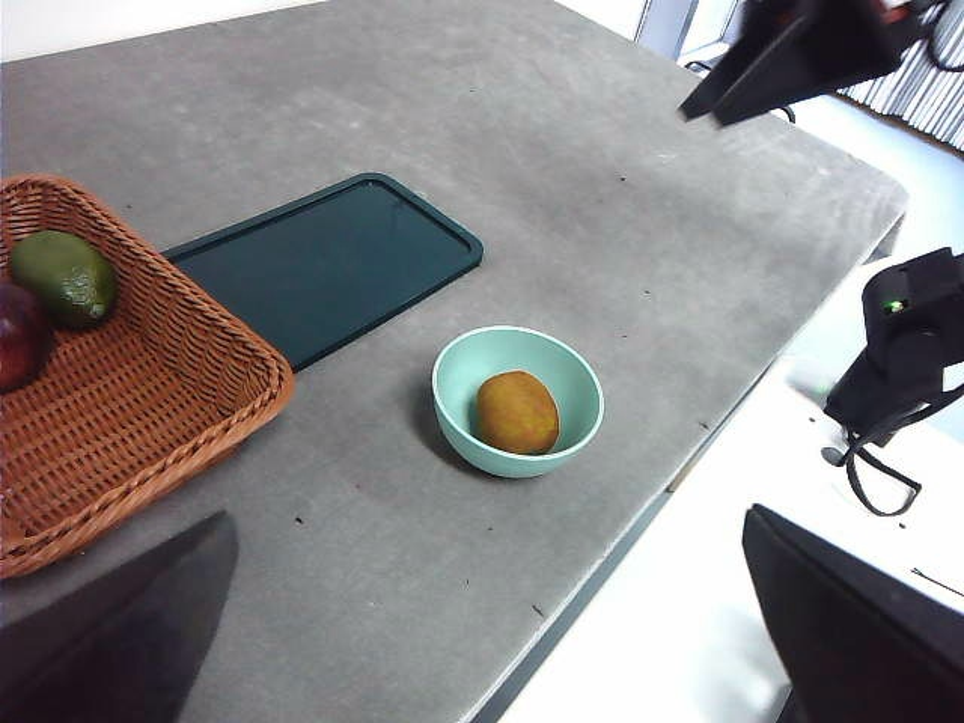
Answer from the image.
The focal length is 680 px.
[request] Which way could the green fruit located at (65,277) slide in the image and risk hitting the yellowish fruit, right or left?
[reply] Right.
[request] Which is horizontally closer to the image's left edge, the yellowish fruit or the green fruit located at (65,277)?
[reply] The green fruit.
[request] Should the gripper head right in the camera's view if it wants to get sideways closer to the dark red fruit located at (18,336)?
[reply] No.
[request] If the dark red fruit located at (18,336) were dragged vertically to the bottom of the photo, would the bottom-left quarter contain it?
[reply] Yes.
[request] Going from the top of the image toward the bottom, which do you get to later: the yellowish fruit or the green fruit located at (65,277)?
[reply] The yellowish fruit.
